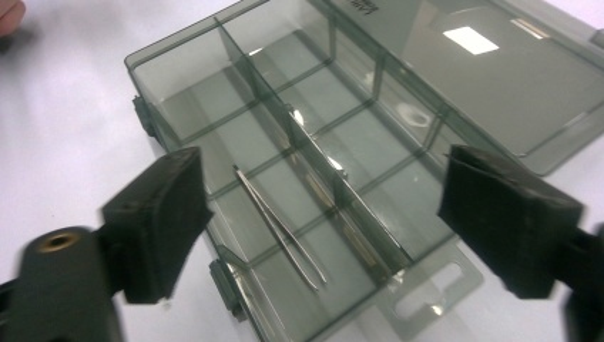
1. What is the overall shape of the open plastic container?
Rectangular and shallow
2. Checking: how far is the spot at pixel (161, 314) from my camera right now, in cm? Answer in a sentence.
The picture puts the spot at pixel (161, 314) at a depth of 16.1 cm.
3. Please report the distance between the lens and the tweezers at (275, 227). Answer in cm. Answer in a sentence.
From where the picture was taken, the tweezers at (275, 227) are about 17.4 cm away.
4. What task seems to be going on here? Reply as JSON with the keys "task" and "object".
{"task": "picking up or placing an item in an open plastic box", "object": "tweezers"}
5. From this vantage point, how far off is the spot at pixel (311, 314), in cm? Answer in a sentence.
The spot at pixel (311, 314) sits 15.1 cm from the camera.
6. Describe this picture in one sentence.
A pair of metal tweezers lies in an open, see-through greenish-grey plastic box on a white surface, with dark gripper jaws on either side of the view.
